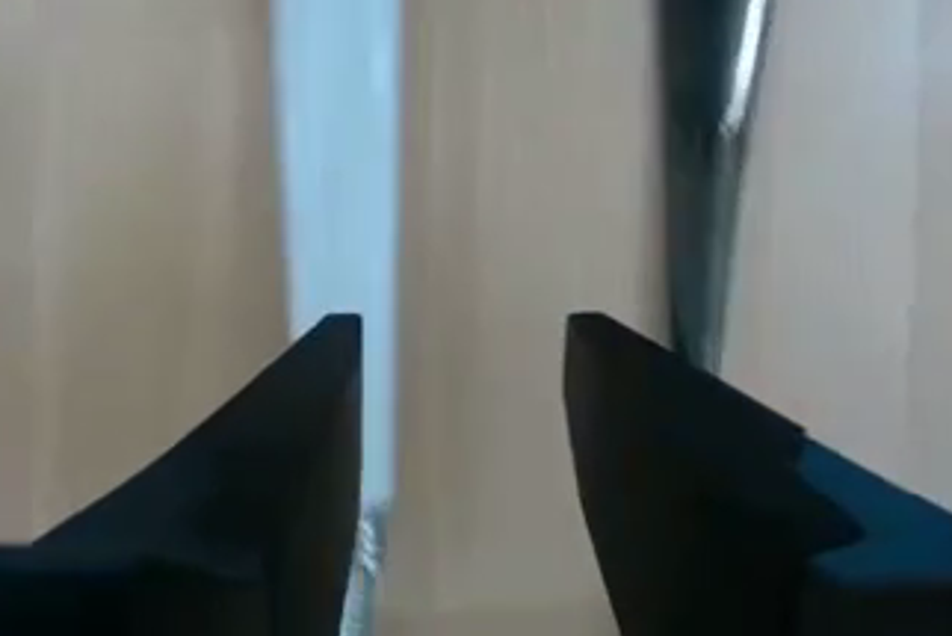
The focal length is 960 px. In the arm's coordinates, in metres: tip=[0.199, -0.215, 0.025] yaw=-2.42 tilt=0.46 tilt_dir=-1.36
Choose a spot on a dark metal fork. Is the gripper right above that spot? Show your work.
Dark metal fork: pixel (714, 87)
Where the gripper would land: (372, 317)
Offset right in the picture ≈ 0.061 m
Offset up in the picture ≈ 0.039 m
Picture right, in the arm's axes = (cos(yaw), sin(yaw)) = (cos(-2.42), sin(-2.42)) = (-0.751, -0.661)
Picture up, in the arm's axes = (-sin(yaw), cos(yaw)) = (0.661, -0.751)
Move = offset right × picture right + offset up × picture up = 0.061 × (-0.751, -0.661) + 0.039 × (0.661, -0.751) = (-0.020, -0.070) m
Target = tip + move = (0.199, -0.215) + (-0.020, -0.070) = (0.179, -0.285) m
Length of the move = √((-0.020)² + (-0.070)²) = 0.073 m
Lined up (within 0.02 m)? 0.073 ≥ 0.02, so no
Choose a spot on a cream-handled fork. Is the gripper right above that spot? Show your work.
Cream-handled fork: pixel (338, 87)
Where the gripper would land: (372, 317)
Offset right in the picture ≈ -0.005 m
Offset up in the picture ≈ 0.037 m
Picture right, in the arm's axes = (cos(yaw), sin(yaw)) = (cos(-2.42), sin(-2.42)) = (-0.751, -0.661)
Picture up, in the arm's axes = (-sin(yaw), cos(yaw)) = (0.661, -0.751)
Move = offset right × picture right + offset up × picture up = -0.005 × (-0.751, -0.661) + 0.037 × (0.661, -0.751) = (0.028, -0.024) m
Target = tip + move = (0.199, -0.215) + (0.028, -0.024) = (0.227, -0.239) m
Length of the move = √(0.028² + (-0.024)²) = 0.037 m
Lined up (within 0.02 m)? 0.037 ≥ 0.02, so no
